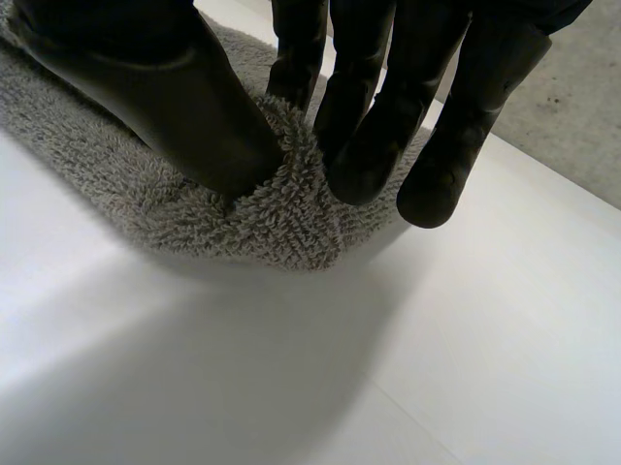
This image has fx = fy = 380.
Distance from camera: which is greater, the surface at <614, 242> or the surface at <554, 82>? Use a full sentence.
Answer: Depth comparison of the surface at <614, 242> and the surface at <554, 82>: the farther is the surface at <554, 82>.
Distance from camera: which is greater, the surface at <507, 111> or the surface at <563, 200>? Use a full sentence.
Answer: Depth comparison of the surface at <507, 111> and the surface at <563, 200>: the farther is the surface at <507, 111>.
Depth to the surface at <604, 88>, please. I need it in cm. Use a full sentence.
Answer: The surface at <604, 88> has a depth from the camera of 48.5 centimetres.
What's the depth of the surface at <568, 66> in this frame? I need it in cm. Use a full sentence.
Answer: Along the camera's viewing axis, the surface at <568, 66> is 49.9 centimetres out.
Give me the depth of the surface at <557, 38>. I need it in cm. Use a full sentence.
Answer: In camera coordinates, the surface at <557, 38> has a depth of 49.6 centimetres.
